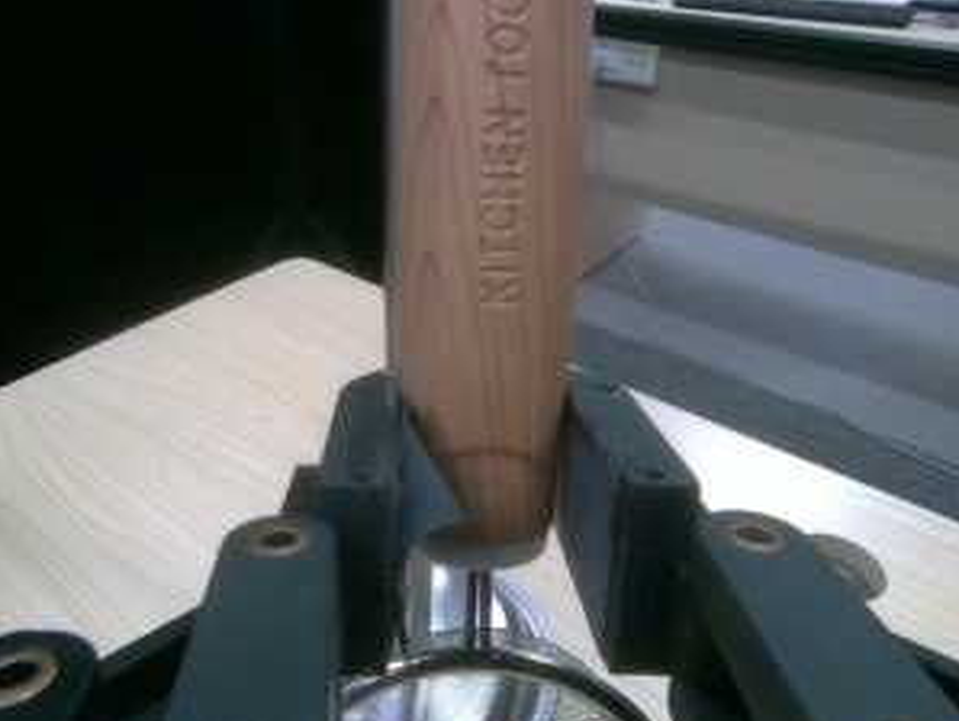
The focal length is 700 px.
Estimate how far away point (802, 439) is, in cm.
153.3
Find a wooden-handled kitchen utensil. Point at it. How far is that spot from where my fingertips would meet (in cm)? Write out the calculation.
Where the fingertips would meet: at (469, 420), depth ≈ 11.2 cm
Wooden-handled kitchen utensil: at (484, 268), depth ≈ 8.9 cm
Ahead = object depth − fingertip depth = 8.9 − 11.2 = -2.3 cm
Right of the fingertips ≈ 0.0 cm
Down from the fingertips ≈ -2.1 cm
Straight-line distance = √(ahead² + right² + down²) = √((-2.3)² + 0.0² + (-2.1)²) = 3.1 cm
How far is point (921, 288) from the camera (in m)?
2.068
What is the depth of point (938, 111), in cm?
126.5
